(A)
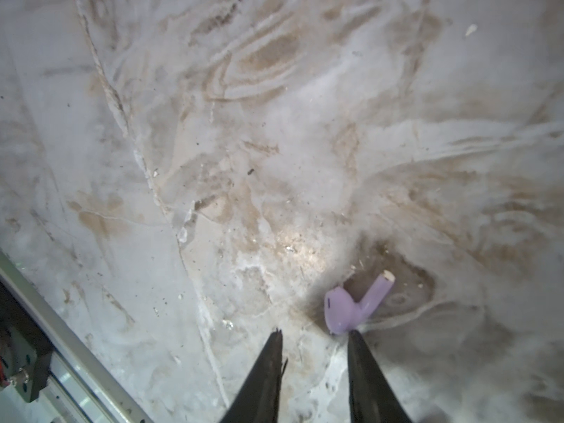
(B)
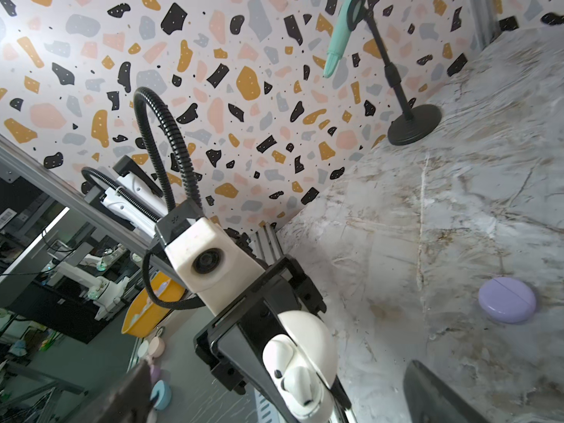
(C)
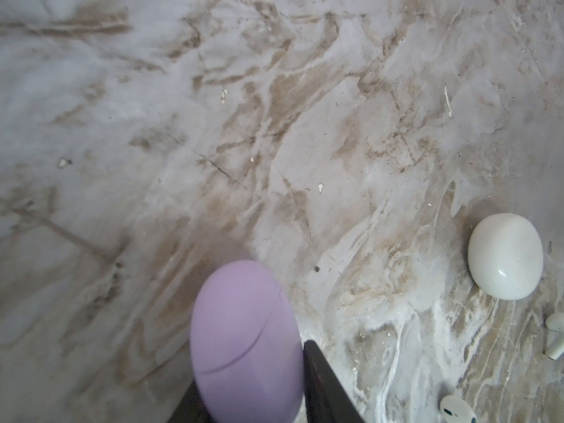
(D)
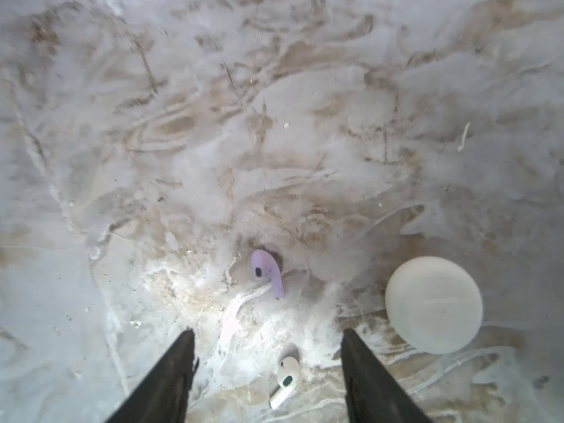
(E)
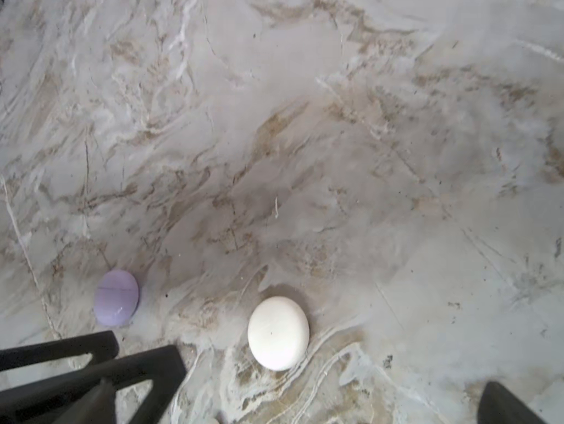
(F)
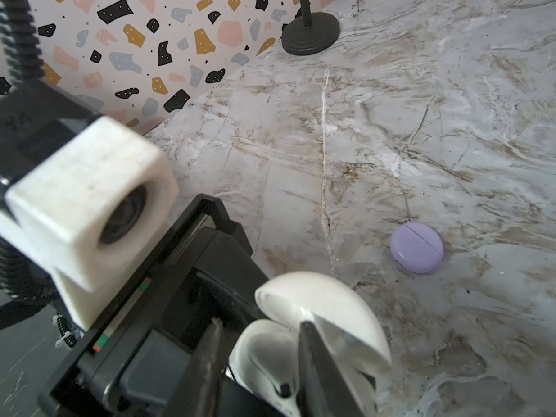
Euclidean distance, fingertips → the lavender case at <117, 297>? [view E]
315mm.

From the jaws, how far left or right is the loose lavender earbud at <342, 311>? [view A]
12mm right.

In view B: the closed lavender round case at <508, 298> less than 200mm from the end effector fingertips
No.

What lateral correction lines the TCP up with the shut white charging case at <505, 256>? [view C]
141mm right.

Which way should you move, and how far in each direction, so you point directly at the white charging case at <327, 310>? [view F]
22mm right and 4mm up.

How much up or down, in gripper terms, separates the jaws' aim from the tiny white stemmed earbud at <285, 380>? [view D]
59mm down.

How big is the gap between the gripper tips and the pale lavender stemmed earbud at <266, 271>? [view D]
63mm.

